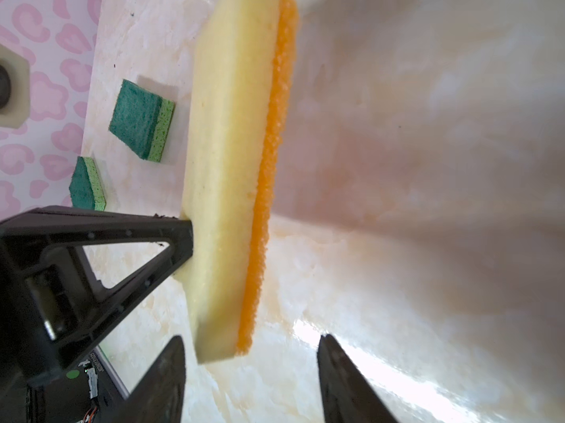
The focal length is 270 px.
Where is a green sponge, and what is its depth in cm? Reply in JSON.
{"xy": [142, 114], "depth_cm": 31.1}
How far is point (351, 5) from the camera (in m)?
0.170
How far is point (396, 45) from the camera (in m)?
0.150
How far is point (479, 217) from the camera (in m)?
0.121
